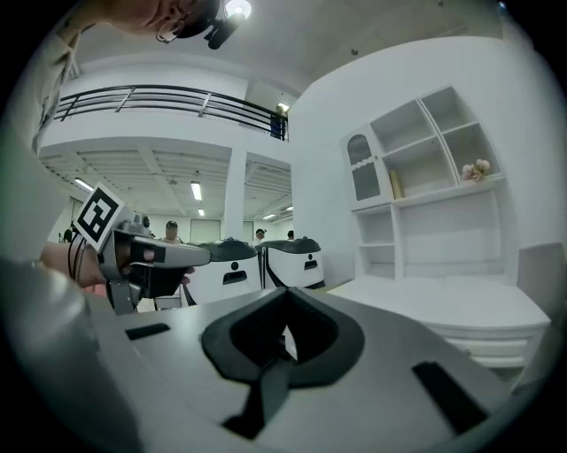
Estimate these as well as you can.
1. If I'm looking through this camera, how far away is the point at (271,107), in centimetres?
Its depth is about 305.9 cm.
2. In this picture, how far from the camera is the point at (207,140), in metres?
Roughly 1.484 m from the viewpoint.
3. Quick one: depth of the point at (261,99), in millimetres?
2788 mm.
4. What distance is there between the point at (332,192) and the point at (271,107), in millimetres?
They're about 3443 mm apart.
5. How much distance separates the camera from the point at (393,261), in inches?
Roughly 32.6 in from the viewpoint.
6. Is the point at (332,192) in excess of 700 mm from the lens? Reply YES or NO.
YES
